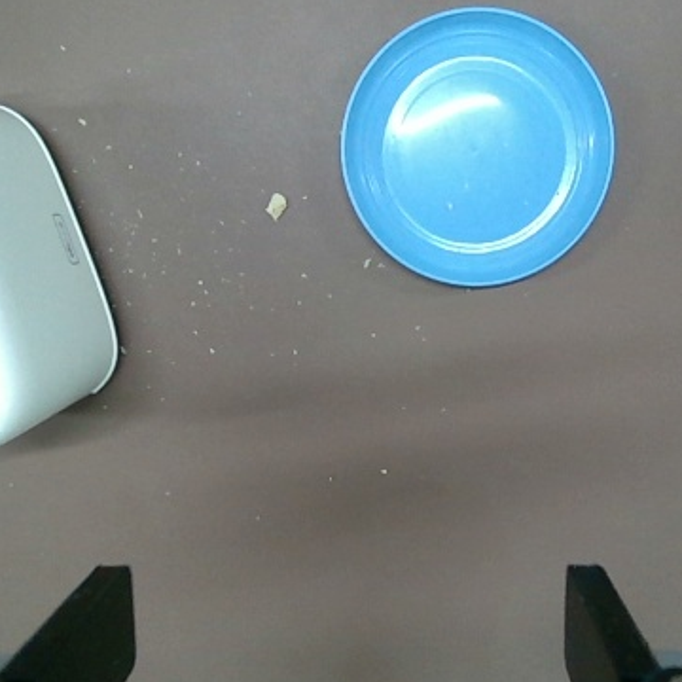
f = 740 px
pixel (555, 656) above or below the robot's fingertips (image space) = Below.
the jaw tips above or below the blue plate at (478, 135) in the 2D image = Below.
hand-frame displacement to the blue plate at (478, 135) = 6.9 centimeters right; 15.3 centimeters up; 39.3 centimeters forward.
